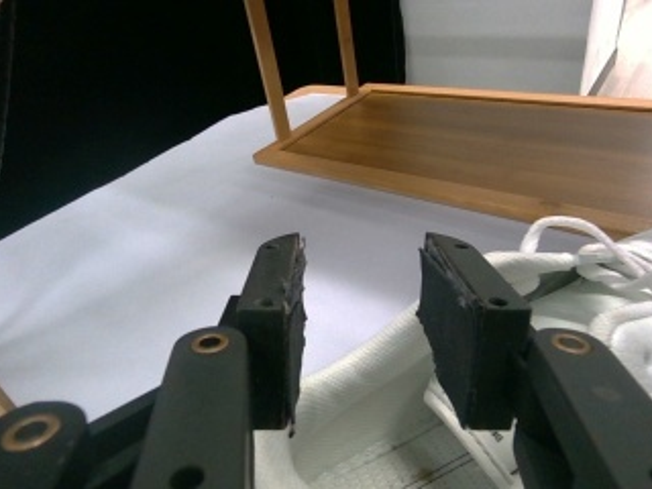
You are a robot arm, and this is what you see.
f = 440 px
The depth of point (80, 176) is 114.5 centimeters.
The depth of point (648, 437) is 5.1 centimeters.
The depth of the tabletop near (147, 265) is 36.8 centimeters.
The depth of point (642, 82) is 188.8 centimeters.
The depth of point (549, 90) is 173.0 centimeters.
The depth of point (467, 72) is 186.0 centimeters.
